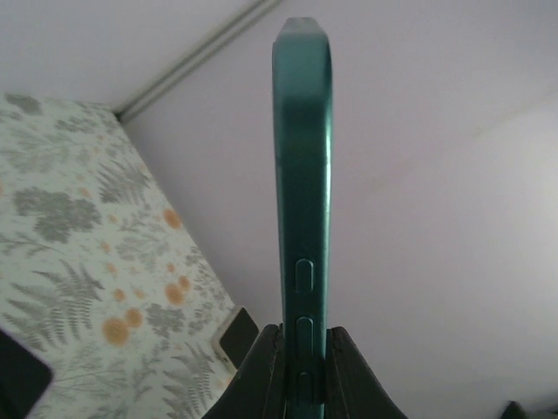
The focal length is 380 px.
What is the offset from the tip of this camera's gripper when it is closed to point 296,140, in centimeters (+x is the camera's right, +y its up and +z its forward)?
(-0.4, 4.5, -3.4)

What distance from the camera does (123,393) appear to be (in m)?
0.484

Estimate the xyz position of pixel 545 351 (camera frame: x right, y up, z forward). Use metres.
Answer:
(0.539, -0.287, 0.729)

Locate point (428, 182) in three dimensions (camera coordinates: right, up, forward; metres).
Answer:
(0.293, 0.052, 0.723)

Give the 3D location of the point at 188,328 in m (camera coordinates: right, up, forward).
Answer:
(-0.152, -0.202, 0.647)

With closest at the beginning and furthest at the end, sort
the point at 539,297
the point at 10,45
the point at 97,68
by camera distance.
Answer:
1. the point at 10,45
2. the point at 97,68
3. the point at 539,297

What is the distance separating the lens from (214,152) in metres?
0.815

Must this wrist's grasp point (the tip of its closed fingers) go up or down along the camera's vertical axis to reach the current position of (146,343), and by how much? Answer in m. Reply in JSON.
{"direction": "down", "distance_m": 0.160}

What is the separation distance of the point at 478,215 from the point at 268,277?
45.2 cm

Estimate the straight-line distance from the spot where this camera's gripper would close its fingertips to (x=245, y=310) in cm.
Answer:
73.2

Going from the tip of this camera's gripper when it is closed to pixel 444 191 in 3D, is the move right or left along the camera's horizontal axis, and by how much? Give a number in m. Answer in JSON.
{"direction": "right", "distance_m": 0.316}

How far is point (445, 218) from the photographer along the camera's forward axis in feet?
2.389

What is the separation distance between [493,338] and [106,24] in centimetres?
89.5

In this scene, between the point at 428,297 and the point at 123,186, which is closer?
the point at 123,186

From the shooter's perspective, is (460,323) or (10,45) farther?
(460,323)

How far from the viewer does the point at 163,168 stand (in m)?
0.846

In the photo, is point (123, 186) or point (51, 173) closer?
point (51, 173)

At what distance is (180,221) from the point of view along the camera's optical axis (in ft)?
2.620

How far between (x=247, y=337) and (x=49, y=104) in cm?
54.8

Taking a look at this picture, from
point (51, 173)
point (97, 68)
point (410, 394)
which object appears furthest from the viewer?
point (410, 394)

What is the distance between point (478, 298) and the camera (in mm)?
742

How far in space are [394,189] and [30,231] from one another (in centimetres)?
60.4

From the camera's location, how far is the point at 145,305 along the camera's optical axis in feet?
1.947

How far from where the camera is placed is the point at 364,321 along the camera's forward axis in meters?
0.809

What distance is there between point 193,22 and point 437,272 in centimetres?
66.8

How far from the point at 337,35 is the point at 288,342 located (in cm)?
73.6

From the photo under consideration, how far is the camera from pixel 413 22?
67.3 cm
